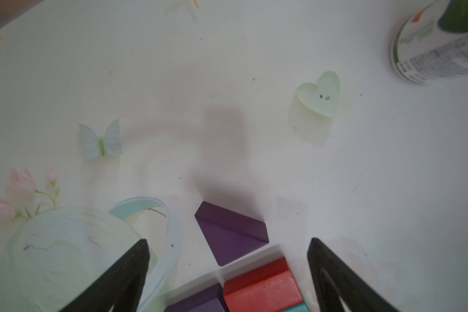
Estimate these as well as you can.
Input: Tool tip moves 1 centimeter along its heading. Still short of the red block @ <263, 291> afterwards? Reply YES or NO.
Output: YES.
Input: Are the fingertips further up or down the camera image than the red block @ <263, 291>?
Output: The fingertips are further up in the camera image.
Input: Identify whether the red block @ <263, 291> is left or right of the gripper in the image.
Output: In this image, the red block @ <263, 291> sits on the gripper's right.
